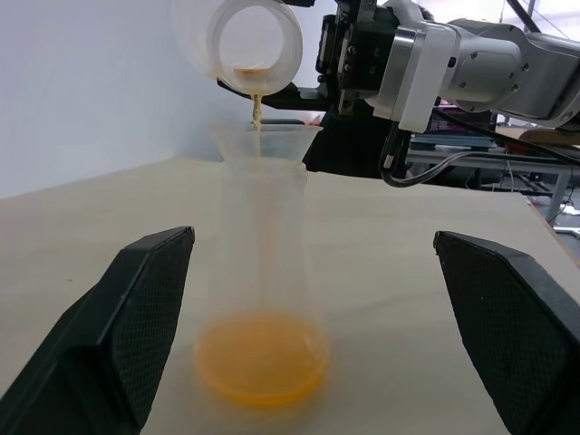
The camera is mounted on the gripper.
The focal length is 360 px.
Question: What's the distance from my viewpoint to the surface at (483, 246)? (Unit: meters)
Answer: 0.079 meters

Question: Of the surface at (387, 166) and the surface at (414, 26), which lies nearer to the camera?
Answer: the surface at (414, 26)

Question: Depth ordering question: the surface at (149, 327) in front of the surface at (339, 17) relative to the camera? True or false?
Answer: true

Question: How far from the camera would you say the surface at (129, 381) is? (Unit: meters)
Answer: 0.062 meters

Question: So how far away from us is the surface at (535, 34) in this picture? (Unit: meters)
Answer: 0.228 meters

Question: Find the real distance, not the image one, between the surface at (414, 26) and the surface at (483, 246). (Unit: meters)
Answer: 0.157 meters

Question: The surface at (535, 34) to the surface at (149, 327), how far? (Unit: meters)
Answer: 0.282 meters

